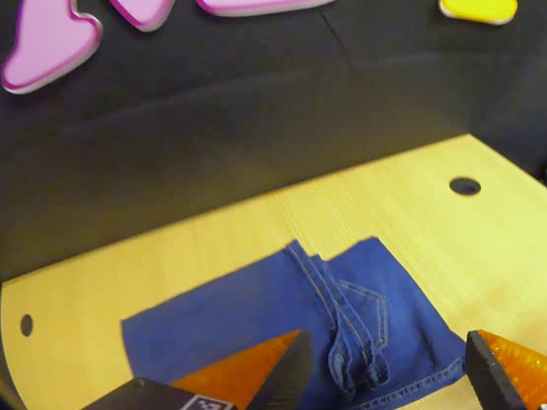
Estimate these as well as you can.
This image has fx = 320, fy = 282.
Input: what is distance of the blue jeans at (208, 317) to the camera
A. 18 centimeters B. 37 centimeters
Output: B. 37 centimeters
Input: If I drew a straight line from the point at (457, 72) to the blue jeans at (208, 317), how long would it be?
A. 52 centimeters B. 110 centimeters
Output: A. 52 centimeters
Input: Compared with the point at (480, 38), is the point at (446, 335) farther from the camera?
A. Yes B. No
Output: B. No
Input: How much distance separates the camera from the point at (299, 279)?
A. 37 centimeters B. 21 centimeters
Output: A. 37 centimeters
